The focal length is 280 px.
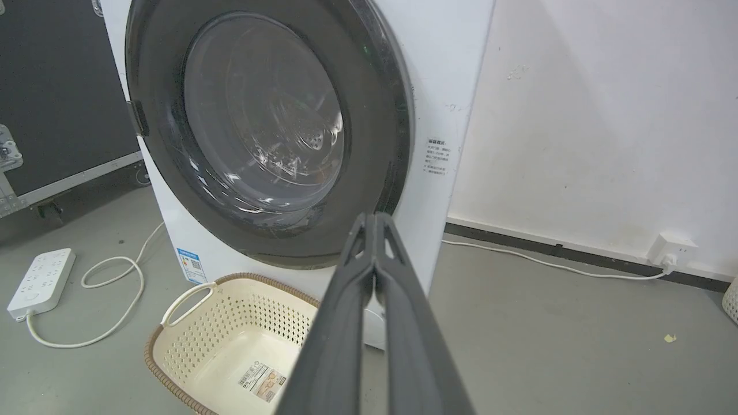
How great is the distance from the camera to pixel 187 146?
499 mm

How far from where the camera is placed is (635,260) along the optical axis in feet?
2.83

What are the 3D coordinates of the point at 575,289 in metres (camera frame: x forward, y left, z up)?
(0.824, -0.622, -0.250)

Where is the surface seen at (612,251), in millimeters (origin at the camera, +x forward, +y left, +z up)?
(877, -783, -148)

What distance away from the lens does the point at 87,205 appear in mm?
1096

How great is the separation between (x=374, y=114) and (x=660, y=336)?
0.94 meters

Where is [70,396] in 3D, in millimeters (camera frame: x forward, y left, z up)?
(504, 579, -372)

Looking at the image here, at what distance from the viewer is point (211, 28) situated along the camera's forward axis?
0.40m

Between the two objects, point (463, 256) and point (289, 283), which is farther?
point (463, 256)

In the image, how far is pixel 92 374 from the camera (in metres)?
0.54

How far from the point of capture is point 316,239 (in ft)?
1.50

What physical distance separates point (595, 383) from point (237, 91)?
3.035 ft

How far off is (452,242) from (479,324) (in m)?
0.33

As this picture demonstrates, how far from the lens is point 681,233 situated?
2.616ft

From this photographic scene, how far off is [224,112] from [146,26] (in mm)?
156

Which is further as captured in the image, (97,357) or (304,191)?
(97,357)

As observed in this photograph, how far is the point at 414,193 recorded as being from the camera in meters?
0.41

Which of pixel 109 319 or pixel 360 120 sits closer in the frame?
pixel 360 120

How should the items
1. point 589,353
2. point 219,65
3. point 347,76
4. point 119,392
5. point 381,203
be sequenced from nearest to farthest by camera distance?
point 347,76, point 381,203, point 219,65, point 119,392, point 589,353

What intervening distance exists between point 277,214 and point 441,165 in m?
0.29

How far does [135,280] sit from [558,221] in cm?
127.7

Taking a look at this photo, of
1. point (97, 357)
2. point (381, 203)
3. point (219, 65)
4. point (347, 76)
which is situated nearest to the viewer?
point (347, 76)

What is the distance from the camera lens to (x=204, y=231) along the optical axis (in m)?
0.61
